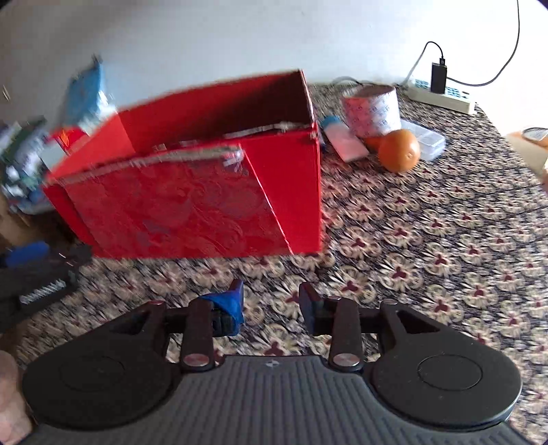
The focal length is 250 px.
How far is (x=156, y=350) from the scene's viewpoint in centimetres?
6.1

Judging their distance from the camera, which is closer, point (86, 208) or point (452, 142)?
point (86, 208)

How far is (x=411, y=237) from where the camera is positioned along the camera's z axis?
237 mm

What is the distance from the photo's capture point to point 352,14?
1.469 feet

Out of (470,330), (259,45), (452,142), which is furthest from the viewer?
(259,45)

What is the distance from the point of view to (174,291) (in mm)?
236

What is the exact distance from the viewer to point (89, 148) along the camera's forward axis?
26.6 centimetres

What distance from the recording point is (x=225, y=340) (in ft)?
0.64

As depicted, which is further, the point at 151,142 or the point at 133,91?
the point at 133,91

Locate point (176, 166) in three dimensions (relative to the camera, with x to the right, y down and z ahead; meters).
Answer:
(-0.070, -0.040, 0.171)

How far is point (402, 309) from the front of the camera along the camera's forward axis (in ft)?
0.25

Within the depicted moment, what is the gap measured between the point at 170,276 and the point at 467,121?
0.60m

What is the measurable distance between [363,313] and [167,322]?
69 mm

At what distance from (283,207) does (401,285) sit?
128mm

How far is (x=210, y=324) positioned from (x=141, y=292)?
21.0 cm

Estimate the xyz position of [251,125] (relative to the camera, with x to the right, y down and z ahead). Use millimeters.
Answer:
(-32, -135, 340)

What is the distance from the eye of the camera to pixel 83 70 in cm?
62.7

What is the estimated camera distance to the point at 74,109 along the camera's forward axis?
675 millimetres

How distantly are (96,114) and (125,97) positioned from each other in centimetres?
12.5

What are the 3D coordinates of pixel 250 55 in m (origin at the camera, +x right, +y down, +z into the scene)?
(-0.064, -0.454, 0.589)

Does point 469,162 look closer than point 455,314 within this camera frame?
No

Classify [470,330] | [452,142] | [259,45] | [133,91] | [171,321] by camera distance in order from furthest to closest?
1. [133,91]
2. [259,45]
3. [452,142]
4. [470,330]
5. [171,321]

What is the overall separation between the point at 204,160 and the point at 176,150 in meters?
0.02
